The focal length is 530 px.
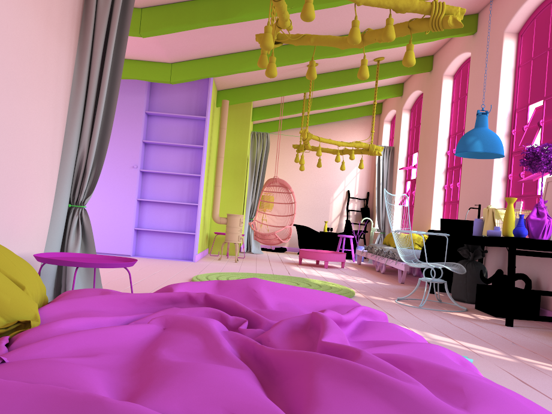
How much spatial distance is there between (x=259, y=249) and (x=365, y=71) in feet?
25.9

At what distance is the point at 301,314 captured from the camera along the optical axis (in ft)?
7.03

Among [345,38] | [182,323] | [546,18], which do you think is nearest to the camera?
[182,323]

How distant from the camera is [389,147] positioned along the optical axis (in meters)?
12.4

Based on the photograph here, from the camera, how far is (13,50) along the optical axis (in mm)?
3019

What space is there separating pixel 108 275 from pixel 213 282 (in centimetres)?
393

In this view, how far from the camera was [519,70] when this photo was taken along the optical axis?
22.8 feet

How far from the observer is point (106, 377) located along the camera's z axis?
1.23 m

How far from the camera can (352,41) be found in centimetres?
383

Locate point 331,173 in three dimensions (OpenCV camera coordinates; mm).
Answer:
(1464, -882, 14108)

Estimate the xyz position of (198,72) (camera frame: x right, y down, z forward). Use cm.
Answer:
(-113, -196, 779)

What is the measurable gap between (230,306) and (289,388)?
74 centimetres

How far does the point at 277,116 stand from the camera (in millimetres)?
11890

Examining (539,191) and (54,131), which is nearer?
(54,131)

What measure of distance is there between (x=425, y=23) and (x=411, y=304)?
3036 millimetres

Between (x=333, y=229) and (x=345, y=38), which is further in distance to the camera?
(x=333, y=229)

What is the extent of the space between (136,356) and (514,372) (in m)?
2.51

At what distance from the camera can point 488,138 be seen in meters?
5.71

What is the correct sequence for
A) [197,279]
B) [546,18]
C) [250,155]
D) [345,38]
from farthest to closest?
[250,155] → [546,18] → [197,279] → [345,38]

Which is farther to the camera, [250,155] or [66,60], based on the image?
[250,155]

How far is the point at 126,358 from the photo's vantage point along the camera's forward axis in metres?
1.47

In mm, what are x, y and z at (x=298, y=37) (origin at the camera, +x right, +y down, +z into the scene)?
(201, -1535, 4828)

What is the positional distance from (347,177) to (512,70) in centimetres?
727
